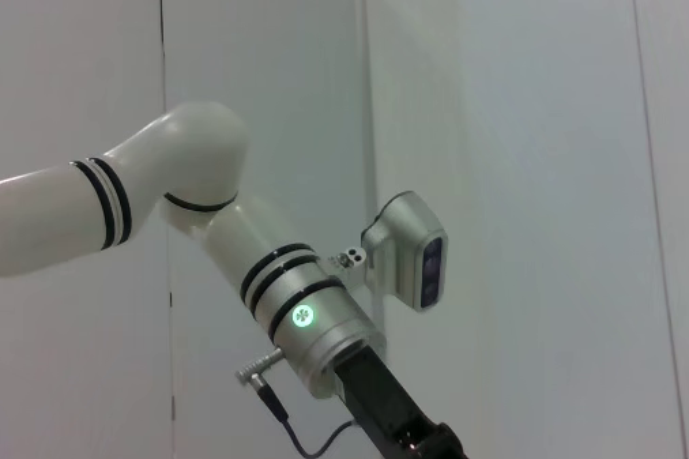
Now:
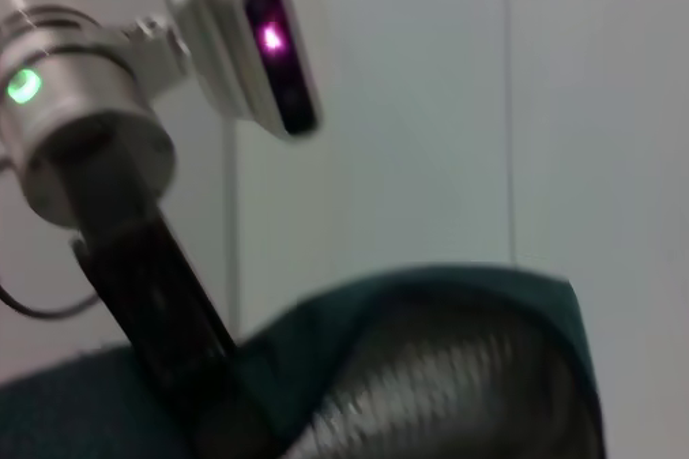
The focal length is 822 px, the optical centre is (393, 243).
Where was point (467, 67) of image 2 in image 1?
[616, 189]
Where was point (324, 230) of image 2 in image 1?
[476, 343]
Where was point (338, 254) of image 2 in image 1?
[491, 365]
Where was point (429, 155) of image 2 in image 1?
[581, 272]
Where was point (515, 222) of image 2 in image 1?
[674, 336]
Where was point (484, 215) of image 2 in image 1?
[641, 329]
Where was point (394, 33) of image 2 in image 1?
[540, 159]
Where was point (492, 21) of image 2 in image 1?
[639, 147]
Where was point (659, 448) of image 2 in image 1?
out of view
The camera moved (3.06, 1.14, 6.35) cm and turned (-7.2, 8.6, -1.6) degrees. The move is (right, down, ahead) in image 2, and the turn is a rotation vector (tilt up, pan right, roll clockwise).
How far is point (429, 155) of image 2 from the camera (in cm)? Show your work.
In image 1: (581, 272)
Lens distortion: small
Corrected for the turn = (581, 272) rotated by (7.2, -8.6, 1.6) degrees = (455, 172)
Shift in x = 455 - 429 = 26 px
Pixels from centre = 455 - 393 = 62 px
Depth = (focal length × move right - pixels from centre × move ahead) / shift = (822 × 3.06 - 62 × 6.35) / 26 = (2515.32 - 393.7) / 26 = 2121.62 / 26 = 81.6 cm
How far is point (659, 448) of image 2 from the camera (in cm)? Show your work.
In image 1: out of view, so can't triangulate
Estimated depth ≈ 58.4 cm
